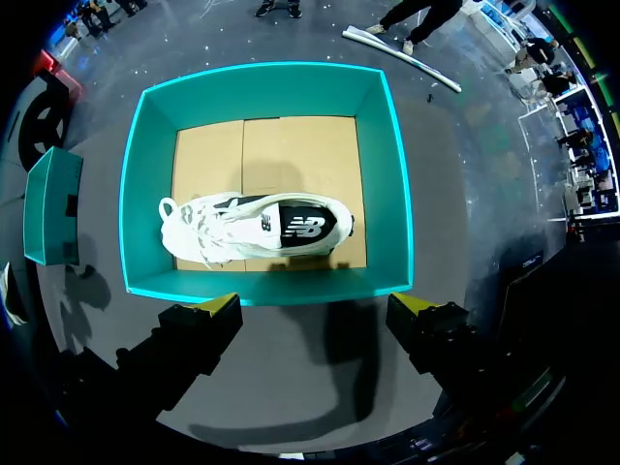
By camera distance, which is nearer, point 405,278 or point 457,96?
point 405,278

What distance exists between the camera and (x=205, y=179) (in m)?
0.323

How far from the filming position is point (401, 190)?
227 mm

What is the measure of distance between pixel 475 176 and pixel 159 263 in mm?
1981

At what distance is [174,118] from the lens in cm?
27.6

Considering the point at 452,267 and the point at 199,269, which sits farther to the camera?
the point at 452,267

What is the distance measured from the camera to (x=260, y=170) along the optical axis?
0.337 metres

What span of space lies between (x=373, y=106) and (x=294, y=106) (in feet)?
0.442

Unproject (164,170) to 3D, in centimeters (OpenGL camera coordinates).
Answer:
(-26.7, 9.3, -28.6)

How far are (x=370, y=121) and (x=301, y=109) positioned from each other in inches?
4.86

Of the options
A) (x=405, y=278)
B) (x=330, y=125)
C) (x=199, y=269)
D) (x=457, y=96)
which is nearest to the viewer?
(x=405, y=278)

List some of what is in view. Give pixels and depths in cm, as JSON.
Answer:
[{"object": "boxed white shoe", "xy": [257, 232], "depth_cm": 23.7}]

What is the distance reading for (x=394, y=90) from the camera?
1.261m

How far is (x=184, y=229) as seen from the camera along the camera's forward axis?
25.2 centimetres

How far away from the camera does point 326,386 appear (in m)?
0.334

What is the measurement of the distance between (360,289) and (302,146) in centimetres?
25.6

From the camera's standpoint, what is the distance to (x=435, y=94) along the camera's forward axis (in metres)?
1.315

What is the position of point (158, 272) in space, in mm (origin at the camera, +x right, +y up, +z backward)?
(-254, -81, -257)
